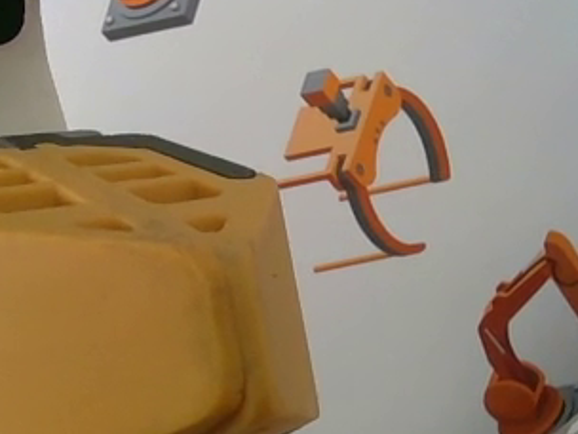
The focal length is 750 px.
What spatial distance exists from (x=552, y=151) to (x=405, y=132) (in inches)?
5.28

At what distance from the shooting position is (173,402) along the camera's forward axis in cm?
6.6

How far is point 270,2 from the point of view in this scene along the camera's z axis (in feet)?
2.141

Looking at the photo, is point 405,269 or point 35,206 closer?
point 35,206

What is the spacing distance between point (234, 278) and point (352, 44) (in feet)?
2.039

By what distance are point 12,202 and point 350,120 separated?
602 mm

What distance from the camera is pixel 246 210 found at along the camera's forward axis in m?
0.087

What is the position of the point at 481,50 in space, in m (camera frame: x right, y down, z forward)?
(0.166, -0.145, 0.682)

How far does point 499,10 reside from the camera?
68.0cm

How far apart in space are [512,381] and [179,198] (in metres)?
0.685

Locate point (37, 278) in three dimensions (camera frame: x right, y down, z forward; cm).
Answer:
(-2.4, 0.6, 6.8)

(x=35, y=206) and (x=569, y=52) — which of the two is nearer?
(x=35, y=206)

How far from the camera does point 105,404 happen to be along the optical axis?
67mm

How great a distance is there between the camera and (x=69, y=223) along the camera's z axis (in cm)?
7.3

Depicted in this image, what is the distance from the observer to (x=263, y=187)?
9.9cm

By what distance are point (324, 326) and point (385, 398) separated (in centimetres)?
9.1

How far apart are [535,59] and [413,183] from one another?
15.0 cm

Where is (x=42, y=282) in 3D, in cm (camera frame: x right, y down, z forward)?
(-2.3, 0.6, 6.8)

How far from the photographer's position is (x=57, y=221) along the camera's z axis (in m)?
0.073

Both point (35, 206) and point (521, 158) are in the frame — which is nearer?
point (35, 206)

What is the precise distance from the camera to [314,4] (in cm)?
65.8
